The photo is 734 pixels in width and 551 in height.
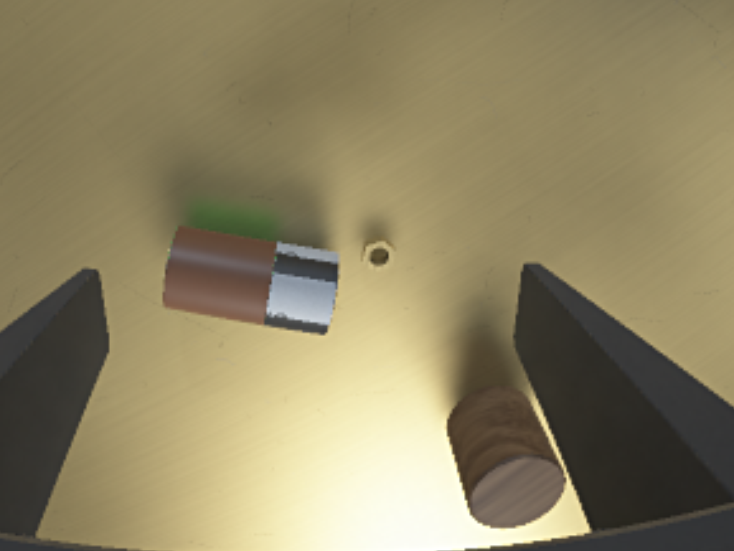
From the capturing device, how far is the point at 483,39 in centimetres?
19.3

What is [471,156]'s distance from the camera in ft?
0.681

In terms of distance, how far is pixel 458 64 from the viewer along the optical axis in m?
0.196

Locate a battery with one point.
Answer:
(250, 280)

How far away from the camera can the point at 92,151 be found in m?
0.197

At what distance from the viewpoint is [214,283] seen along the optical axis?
19.1cm

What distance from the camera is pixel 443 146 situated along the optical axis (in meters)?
0.206

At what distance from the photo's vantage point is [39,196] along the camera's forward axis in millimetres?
202

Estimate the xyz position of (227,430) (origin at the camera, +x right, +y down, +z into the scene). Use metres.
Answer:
(-0.050, 0.058, 0.243)

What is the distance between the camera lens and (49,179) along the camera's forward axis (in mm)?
200

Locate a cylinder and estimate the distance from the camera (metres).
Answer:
(504, 458), 0.206 metres

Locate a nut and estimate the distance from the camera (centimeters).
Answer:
(379, 262), 21.7 centimeters
